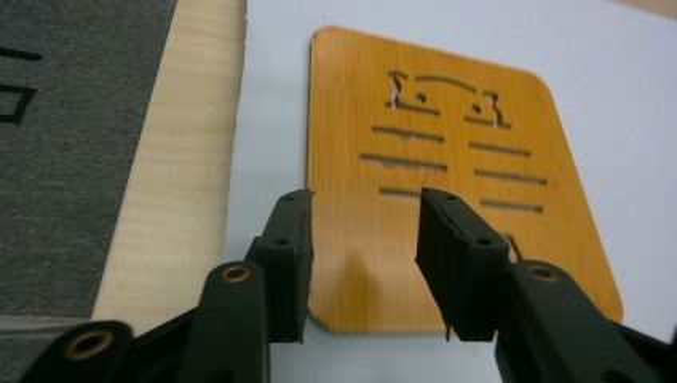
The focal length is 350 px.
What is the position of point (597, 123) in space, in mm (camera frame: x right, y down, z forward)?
(156, -41, 206)

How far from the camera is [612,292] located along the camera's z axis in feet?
0.498

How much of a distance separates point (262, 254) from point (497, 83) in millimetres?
173

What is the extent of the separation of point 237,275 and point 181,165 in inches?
3.75

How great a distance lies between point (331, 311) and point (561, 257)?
10.8 centimetres

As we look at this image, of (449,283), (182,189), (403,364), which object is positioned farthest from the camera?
(182,189)

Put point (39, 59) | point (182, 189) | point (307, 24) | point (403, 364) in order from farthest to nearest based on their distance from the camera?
point (39, 59), point (307, 24), point (182, 189), point (403, 364)

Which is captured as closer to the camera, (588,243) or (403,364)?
(403,364)

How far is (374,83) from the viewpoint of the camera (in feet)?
0.539

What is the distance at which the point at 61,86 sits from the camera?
2.627 feet

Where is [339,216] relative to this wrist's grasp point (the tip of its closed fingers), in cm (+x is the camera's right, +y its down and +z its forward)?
(-0.9, 0.2, 1.9)

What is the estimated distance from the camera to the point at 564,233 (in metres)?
0.158

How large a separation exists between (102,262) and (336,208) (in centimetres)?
72.8

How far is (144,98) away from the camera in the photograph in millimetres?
847

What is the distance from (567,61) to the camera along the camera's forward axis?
22.4cm

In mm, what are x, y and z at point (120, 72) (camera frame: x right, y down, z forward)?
(-541, -299, 857)

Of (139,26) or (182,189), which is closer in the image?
(182,189)

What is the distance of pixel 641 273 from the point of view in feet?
0.545

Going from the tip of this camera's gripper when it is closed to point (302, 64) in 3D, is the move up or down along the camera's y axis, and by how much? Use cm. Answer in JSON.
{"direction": "up", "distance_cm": 6.7}

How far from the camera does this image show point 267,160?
0.138m

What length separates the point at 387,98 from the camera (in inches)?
6.41

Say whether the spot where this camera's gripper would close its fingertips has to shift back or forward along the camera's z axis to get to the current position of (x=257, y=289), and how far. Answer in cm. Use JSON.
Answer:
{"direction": "back", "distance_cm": 5.1}

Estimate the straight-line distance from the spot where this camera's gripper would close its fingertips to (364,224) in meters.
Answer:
0.021

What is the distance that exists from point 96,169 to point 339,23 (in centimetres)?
77.3

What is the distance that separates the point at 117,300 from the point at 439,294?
0.110 m

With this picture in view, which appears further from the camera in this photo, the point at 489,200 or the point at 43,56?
the point at 43,56

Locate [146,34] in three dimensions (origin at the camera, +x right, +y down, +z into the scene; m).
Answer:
(-0.515, -0.426, 0.925)
